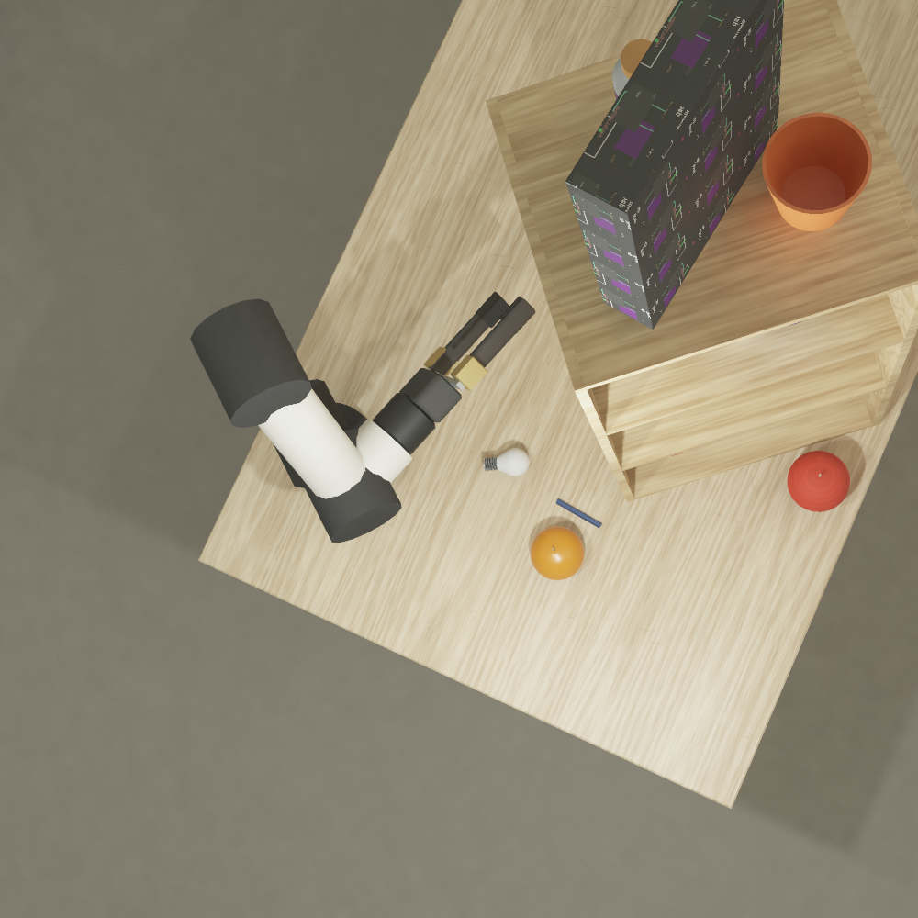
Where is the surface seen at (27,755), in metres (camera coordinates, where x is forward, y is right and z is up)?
(2.768, -0.777, -0.535)

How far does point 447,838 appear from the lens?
260.5cm

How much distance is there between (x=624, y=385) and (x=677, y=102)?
1.574ft

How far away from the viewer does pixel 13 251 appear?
2.966m

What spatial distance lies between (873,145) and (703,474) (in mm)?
608

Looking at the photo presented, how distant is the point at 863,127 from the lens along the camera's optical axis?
4.149ft

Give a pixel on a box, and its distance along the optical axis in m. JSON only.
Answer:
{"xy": [677, 149], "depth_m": 1.021}

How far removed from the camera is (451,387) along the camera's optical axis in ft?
5.481

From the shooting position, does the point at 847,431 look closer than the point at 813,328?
No

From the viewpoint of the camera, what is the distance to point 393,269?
192.9 cm

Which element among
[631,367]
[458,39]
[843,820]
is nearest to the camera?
[631,367]

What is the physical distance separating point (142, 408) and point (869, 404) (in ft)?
5.022

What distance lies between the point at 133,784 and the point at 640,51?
1.905 meters

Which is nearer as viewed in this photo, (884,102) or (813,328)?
(813,328)

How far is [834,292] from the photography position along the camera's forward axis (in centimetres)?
124.3

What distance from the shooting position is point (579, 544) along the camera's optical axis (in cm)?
177.8

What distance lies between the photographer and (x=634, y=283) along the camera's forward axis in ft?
3.784

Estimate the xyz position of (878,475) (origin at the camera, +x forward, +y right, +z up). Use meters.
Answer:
(2.588, 0.706, -0.027)
